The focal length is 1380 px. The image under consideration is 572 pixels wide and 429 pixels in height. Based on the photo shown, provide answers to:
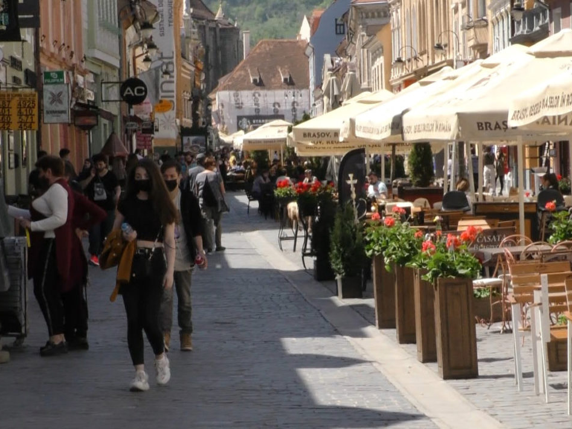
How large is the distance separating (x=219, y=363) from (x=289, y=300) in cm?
528

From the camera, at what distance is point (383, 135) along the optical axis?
1854 centimetres

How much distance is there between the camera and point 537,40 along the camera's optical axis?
49.3 meters

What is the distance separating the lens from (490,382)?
1000 centimetres

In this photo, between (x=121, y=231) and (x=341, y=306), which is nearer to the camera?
(x=121, y=231)

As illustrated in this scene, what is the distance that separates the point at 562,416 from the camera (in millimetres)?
8495

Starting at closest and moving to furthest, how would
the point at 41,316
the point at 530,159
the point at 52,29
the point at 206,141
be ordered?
the point at 41,316 < the point at 52,29 < the point at 530,159 < the point at 206,141

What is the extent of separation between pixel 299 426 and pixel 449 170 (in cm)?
3972

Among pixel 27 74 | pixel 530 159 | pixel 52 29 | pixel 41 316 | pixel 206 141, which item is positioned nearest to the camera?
pixel 41 316

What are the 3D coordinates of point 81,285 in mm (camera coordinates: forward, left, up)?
(12169, 1798, -625)

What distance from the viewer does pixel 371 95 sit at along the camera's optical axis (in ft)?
92.0

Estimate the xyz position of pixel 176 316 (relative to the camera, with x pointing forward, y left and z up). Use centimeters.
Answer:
(1478, 118, -109)

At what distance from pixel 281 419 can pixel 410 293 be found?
373 centimetres

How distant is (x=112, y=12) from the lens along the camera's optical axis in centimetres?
5124

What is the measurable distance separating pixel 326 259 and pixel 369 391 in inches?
343

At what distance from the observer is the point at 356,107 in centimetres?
2724

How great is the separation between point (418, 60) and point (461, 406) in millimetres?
60055

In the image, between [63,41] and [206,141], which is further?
[206,141]

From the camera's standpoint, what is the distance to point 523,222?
651 inches

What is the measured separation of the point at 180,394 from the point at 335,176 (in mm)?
28520

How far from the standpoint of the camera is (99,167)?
2314 cm

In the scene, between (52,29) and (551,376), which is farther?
(52,29)

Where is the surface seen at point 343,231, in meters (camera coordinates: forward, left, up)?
(16.35, -0.69, -0.20)
